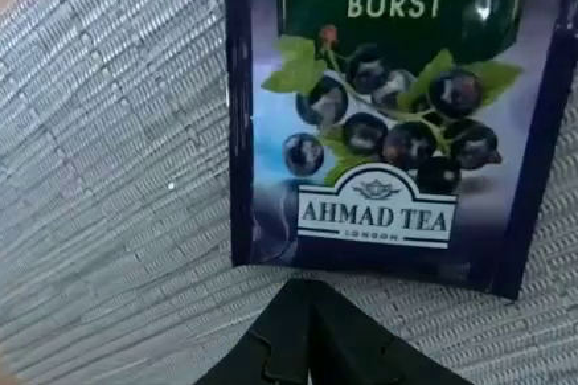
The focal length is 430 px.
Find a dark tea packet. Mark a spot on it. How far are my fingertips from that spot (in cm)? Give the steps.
Where the fingertips would meet: pixel (313, 303), depth ~ 11.0 cm
Dark tea packet: pixel (401, 84), depth ~ 7.9 cm
Forward = object depth - fingertip depth = 7.9 - 11.0 = -3.1 cm
Right of the fingertips ~ 1.4 cm
Down from the fingertips ~ -4.6 cm
Distance = sqrt(forward**2 + right**2 + down**2) = sqrt((-3.1)**2 + 1.4**2 + (-4.6)**2) = 5.7 cm
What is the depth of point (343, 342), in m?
0.073
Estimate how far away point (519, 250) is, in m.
0.088
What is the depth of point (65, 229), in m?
0.119
